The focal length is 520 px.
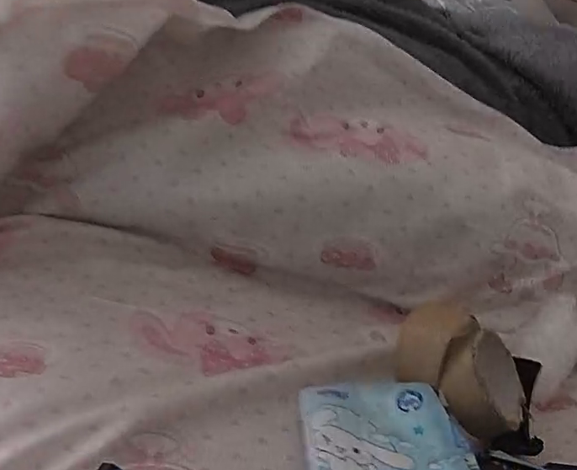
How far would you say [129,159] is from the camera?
0.858 feet

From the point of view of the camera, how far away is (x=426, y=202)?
0.872 ft

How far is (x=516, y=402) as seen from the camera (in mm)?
210

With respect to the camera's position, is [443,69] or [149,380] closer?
[149,380]

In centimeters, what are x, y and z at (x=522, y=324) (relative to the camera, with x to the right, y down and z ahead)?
(12.8, 4.6, 25.9)

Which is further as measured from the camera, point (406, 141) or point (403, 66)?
point (403, 66)

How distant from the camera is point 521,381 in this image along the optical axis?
0.220 m

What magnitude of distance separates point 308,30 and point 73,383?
23.6cm

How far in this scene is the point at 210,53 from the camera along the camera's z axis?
0.269m

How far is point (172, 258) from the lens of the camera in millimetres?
279

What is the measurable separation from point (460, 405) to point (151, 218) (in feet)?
0.589

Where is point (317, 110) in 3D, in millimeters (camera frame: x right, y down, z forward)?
(16, -71, 289)

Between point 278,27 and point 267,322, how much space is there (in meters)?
0.175

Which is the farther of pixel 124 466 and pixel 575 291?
pixel 575 291

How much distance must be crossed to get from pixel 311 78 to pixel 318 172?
2.45 inches

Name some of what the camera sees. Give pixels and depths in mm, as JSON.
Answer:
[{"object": "tape roll", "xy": [458, 369], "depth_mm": 192}, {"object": "blue cartoon pack", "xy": [391, 461], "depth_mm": 159}, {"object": "quilt", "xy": [164, 293], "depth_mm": 252}]

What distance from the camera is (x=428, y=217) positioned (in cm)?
26.6

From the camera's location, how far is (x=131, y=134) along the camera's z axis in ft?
0.867
